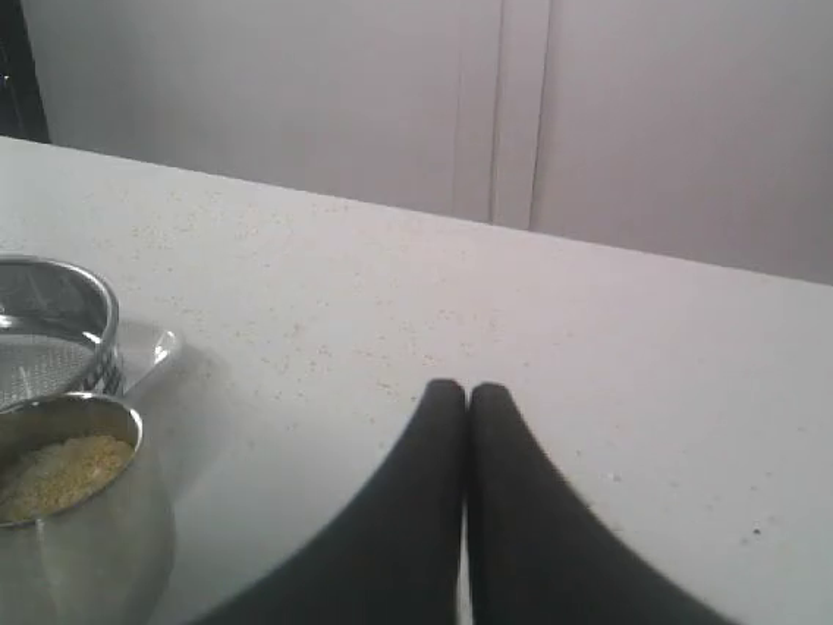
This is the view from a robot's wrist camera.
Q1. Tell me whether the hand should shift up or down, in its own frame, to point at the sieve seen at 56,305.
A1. Down

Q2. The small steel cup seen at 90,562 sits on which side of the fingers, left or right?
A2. Left

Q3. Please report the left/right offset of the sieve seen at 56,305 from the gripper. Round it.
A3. 9 in left

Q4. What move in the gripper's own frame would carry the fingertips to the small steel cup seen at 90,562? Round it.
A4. 5 in left, then 4 in down, then 3 in forward

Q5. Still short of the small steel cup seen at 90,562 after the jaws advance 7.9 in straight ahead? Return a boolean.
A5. False

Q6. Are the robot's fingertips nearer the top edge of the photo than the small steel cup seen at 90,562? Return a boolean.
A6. True

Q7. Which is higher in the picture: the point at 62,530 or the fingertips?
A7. The fingertips

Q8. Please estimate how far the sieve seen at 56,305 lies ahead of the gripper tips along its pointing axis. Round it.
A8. 11 in

